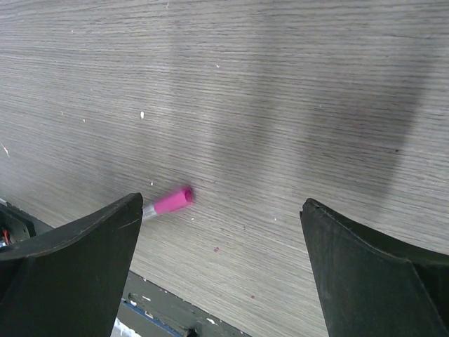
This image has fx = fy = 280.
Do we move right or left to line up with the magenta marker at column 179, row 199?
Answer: left
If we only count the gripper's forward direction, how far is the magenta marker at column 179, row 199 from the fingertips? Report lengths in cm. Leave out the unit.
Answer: 4.5
